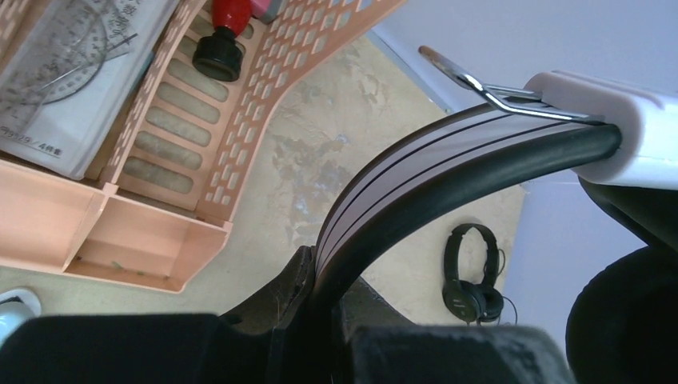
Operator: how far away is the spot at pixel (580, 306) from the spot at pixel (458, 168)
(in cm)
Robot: 12.1 centimeters
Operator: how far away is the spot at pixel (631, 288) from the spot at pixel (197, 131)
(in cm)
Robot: 32.9 centimeters
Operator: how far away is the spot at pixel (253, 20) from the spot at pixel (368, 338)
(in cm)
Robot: 37.5 centimeters
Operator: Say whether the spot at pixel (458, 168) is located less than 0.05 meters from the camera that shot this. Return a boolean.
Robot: False
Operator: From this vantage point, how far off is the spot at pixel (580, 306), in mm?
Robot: 146 millimeters
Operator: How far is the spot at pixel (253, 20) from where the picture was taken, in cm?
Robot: 34.2 centimeters
